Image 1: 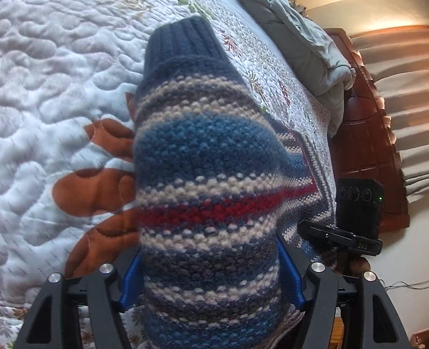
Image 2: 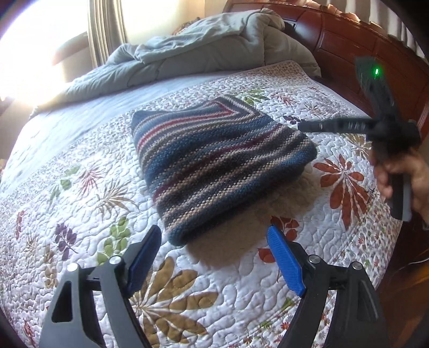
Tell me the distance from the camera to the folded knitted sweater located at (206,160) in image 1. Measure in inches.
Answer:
3.1 in, roughly.
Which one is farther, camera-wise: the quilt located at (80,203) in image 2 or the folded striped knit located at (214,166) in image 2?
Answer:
The quilt, it's more distant.
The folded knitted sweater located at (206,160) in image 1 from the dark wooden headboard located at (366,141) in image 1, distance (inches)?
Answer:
Close to 57.1 in.
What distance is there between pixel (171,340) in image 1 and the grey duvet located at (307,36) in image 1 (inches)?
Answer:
Best guess: 42.9 in.
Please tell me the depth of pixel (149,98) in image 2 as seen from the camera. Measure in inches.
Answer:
It's 20.5 in away.
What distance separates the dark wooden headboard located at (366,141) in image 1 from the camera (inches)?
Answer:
Around 40.6 in.
